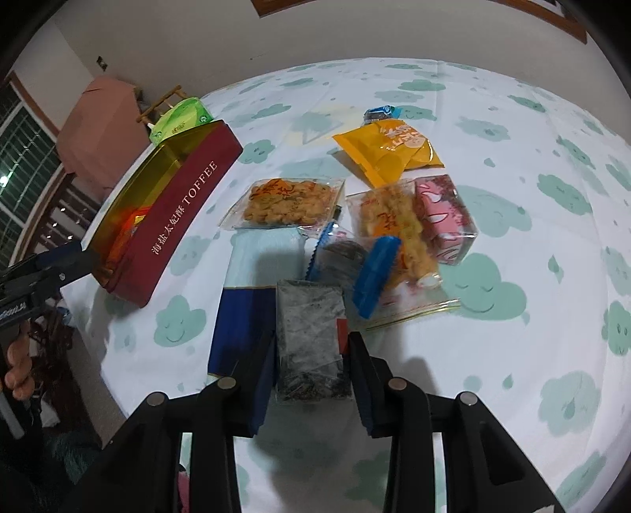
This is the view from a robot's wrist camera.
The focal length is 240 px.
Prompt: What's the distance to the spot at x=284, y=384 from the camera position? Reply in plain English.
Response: The spot at x=284, y=384 has a depth from the camera of 3.6 inches.

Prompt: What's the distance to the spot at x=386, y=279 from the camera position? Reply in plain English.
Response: The spot at x=386, y=279 has a depth from the camera of 4.6 inches.

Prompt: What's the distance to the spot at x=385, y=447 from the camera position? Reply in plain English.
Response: The spot at x=385, y=447 has a depth from the camera of 4.0 inches.

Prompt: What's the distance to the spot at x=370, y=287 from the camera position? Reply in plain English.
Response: The spot at x=370, y=287 has a depth from the camera of 4.6 inches.

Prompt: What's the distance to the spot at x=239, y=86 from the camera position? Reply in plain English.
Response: The spot at x=239, y=86 has a depth from the camera of 19.5 inches.

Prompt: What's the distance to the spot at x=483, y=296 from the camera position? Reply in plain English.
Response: The spot at x=483, y=296 has a depth from the camera of 4.7 inches.

